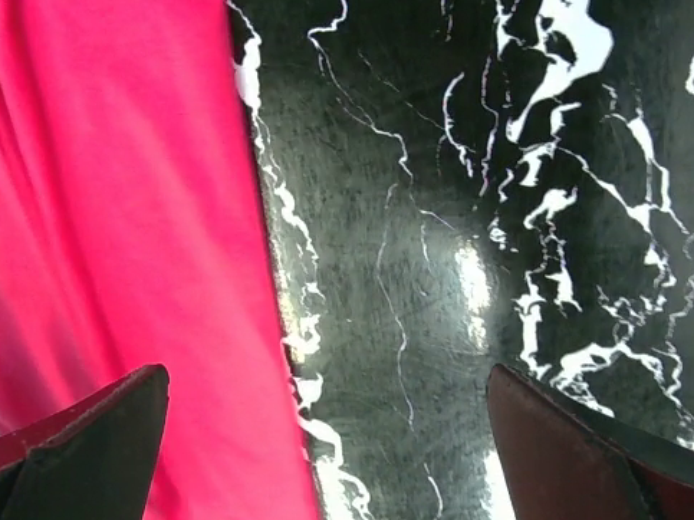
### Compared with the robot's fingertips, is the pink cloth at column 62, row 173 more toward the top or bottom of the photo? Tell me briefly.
The pink cloth at column 62, row 173 is nearer the top of the photo than the robot's fingertips.

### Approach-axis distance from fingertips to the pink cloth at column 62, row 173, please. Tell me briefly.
Estimated 135mm.

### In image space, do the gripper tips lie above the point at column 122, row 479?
Yes.

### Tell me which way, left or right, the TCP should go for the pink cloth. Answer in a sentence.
For the pink cloth, it's left.

